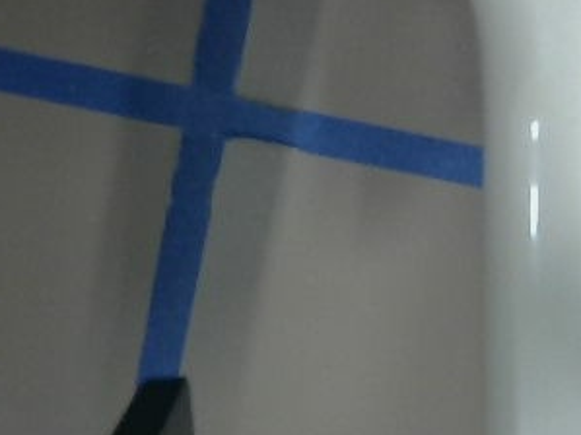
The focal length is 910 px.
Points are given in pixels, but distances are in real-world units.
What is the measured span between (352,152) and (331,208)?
1.5 centimetres

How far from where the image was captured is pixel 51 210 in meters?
0.215

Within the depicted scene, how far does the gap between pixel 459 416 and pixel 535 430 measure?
0.089 m

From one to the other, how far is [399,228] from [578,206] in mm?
77

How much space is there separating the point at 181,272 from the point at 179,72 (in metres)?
0.049

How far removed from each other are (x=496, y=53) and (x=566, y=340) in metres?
0.047

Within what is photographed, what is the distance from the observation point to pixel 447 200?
0.210m

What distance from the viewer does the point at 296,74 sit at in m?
0.199

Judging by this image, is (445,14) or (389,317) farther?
(389,317)

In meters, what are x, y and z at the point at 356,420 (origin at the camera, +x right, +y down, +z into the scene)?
(0.017, 0.052, 0.237)

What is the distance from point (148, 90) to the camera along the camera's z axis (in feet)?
0.663

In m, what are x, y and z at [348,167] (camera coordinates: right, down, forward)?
(0.013, -0.011, 0.208)

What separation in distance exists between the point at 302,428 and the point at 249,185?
6.9cm

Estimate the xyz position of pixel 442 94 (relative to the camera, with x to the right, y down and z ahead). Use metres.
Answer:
(0.034, -0.027, 0.200)

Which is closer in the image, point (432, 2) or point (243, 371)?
point (432, 2)

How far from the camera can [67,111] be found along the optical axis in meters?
0.205

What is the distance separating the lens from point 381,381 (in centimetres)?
23.2

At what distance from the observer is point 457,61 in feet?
0.644

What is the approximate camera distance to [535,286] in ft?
0.468

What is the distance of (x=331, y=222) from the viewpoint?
8.41 inches

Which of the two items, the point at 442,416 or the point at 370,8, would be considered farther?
the point at 442,416

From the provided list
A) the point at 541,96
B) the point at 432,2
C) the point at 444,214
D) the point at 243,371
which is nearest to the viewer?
the point at 541,96

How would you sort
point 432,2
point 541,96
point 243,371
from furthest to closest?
point 243,371
point 432,2
point 541,96
